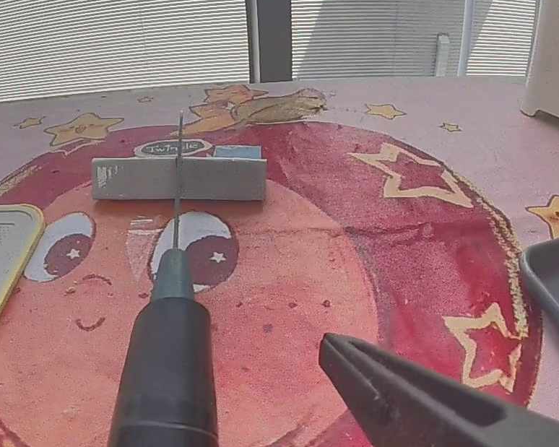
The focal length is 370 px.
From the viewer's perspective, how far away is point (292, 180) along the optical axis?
270mm

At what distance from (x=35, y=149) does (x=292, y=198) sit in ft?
0.796

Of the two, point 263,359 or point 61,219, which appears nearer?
point 263,359

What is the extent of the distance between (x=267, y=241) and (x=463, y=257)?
108 mm

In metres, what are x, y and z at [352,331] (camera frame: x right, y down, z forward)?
(0.032, 0.046, 0.170)

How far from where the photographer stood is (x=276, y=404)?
13.8 centimetres

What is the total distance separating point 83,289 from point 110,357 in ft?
0.149

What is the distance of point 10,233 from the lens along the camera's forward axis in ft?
0.624

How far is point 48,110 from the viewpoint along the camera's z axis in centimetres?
38.5

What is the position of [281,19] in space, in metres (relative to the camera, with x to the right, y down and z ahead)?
(0.022, -0.373, 0.648)

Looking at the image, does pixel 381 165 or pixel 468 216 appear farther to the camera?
pixel 381 165

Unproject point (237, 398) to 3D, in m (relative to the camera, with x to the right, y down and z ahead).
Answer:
(-0.013, 0.065, 0.138)

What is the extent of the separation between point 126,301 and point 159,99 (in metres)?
0.321

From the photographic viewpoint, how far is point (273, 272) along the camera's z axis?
19.4cm

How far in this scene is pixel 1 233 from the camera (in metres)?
0.189

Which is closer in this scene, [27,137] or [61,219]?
[61,219]

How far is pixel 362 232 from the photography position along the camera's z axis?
0.739ft

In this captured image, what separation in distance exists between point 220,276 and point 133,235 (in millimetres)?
60

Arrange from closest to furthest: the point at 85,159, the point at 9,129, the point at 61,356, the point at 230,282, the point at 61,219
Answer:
the point at 61,356 < the point at 230,282 < the point at 61,219 < the point at 85,159 < the point at 9,129

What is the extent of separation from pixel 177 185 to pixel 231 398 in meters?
0.140

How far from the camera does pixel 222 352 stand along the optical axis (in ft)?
0.503

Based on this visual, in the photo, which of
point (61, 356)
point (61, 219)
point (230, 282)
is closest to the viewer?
point (61, 356)

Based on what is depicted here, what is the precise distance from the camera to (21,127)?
1.109 feet
